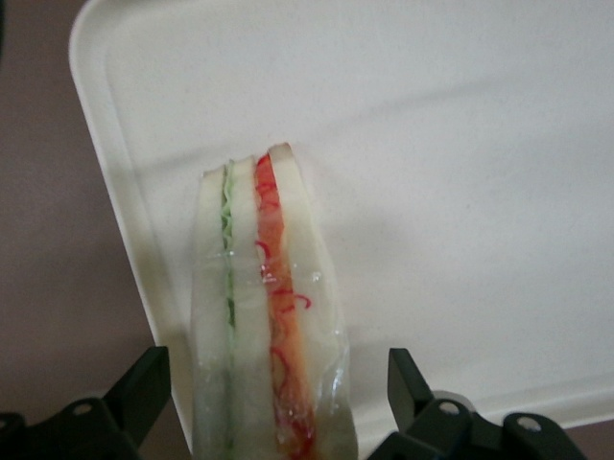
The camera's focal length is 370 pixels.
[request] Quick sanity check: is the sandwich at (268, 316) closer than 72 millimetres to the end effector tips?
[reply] Yes.
